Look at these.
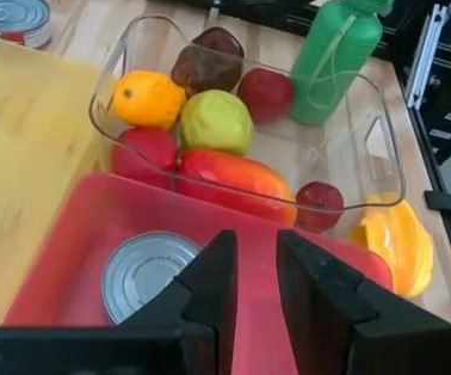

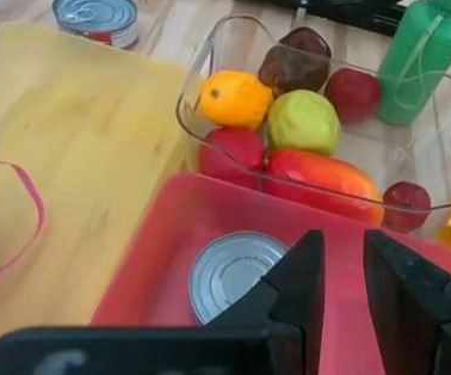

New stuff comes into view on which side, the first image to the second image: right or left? left
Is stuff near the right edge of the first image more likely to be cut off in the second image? yes
